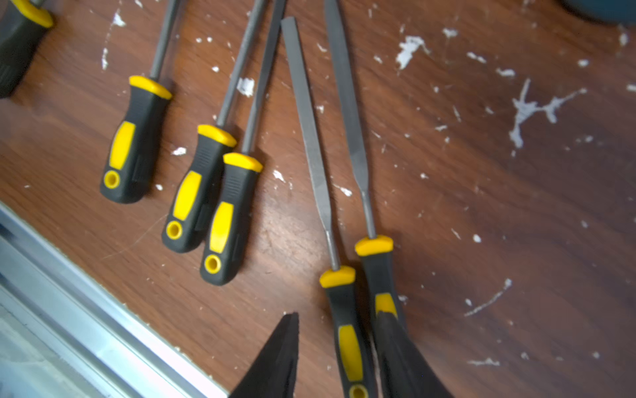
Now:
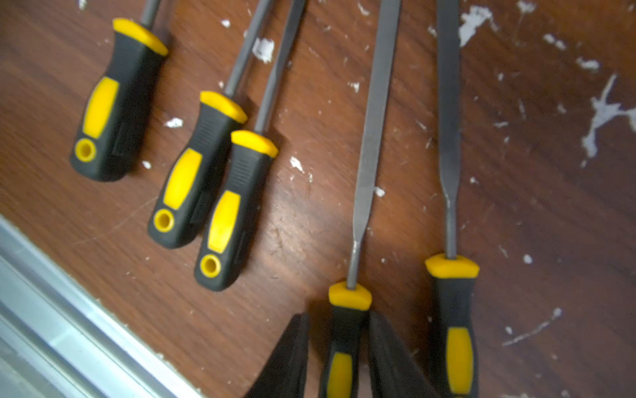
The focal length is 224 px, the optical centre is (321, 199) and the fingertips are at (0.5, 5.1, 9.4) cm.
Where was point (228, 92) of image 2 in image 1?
[219, 123]
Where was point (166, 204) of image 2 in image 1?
[175, 216]
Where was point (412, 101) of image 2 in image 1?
[366, 116]
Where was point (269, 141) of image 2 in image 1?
[254, 159]
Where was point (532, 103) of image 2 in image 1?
[464, 108]
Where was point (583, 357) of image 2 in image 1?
[535, 321]
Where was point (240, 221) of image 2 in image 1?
[235, 225]
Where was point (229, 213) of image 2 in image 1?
[225, 220]
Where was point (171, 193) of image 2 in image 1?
[178, 207]
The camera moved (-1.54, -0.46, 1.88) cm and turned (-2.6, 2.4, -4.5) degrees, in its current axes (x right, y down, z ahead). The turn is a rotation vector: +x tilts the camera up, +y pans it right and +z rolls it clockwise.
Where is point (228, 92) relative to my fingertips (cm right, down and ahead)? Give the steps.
In image 1: (219, 123)
Lens distortion: small
Without the rotation = (219, 123) rotated by (2.6, -2.4, 4.5) degrees = (212, 101)
Disparity in x = 212 - 228 = -16 px
Pixels from centre = 212 - 321 = -109 px
Depth = (focal length * move right - pixels from centre * move ahead) / disparity = (224 * (-1.54) - (-109) * 1.88) / (-16) = (-344.96 - (-204.92)) / (-16) = -140.04 / (-16) = 8.8 cm
Right of the camera ≈ -3.7 cm
Down from the camera ≈ -3.9 cm
Offset = (right, down, depth) - fingertips = (-3.7, -3.9, 8.8) - (0.5, 5.1, 9.4) = (-4.2, -9.0, -0.6) cm
Would closing now pinch that exact spot? no
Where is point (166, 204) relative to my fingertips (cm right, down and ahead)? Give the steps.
In image 1: (175, 216)
Lens distortion: small
Without the rotation = (175, 216) rotated by (2.6, -2.4, 4.5) degrees = (161, 194)
Disparity in y = 194 - 204 = -10 px
Pixels from centre = 194 - 199 = -5 px
Depth = (focal length * move down - pixels from centre * move ahead) / disparity = (224 * (-0.46) - (-5) * 1.88) / (-10) = (-103.04 - (-9.4)) / (-10) = -93.64 / (-10) = 9.4 cm
Right of the camera = (x - centre x) * depth / focal length = (166 - 321) * 9.4 / 224 = -6.5 cm
Down from the camera = (y - centre y) * depth / focal length = (204 - 199) * 9.4 / 224 = 0.2 cm
Offset = (right, down, depth) - fingertips = (-6.5, 0.2, 9.4) - (0.5, 5.1, 9.4) = (-7.0, -4.9, 0.0) cm
Would closing now pinch that exact spot? no
